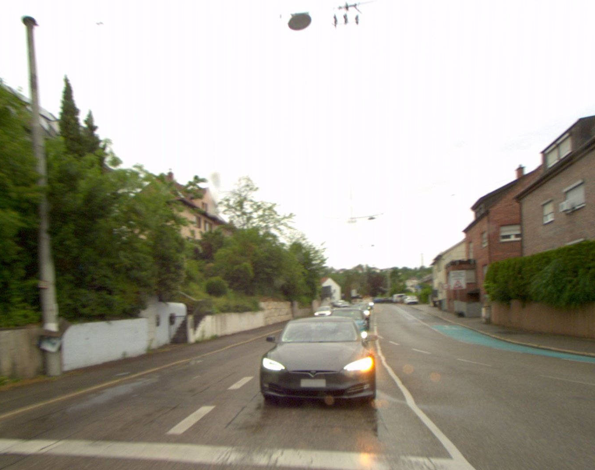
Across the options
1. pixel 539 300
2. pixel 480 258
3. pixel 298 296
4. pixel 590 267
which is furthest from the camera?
pixel 298 296

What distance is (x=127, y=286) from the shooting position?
13.6 meters

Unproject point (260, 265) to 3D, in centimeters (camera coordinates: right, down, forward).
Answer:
(-343, 258, 3444)

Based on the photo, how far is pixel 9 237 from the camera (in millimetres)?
8431

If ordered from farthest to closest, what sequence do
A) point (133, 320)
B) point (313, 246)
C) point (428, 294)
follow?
point (428, 294)
point (313, 246)
point (133, 320)

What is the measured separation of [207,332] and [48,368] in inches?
489

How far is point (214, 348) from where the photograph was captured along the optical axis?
59.0ft

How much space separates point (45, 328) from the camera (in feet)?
30.6

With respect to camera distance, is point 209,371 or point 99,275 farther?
point 99,275

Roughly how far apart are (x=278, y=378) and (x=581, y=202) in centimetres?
2223

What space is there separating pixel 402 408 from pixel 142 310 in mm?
11075

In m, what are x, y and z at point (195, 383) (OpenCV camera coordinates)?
(-2.57, 3.65, 9.31)

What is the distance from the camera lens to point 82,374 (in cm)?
1033

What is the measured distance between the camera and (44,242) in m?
9.85

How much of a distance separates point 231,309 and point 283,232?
17.1 meters

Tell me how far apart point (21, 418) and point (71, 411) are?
2.86ft

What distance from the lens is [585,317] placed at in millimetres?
18565

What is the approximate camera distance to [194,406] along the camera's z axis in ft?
22.0

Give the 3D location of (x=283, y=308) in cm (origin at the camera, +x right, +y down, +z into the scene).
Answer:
(-171, 745, 4094)

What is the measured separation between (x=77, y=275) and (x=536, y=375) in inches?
511

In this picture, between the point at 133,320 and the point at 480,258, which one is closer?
the point at 133,320

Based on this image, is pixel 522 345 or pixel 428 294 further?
pixel 428 294

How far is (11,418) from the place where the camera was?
18.9ft
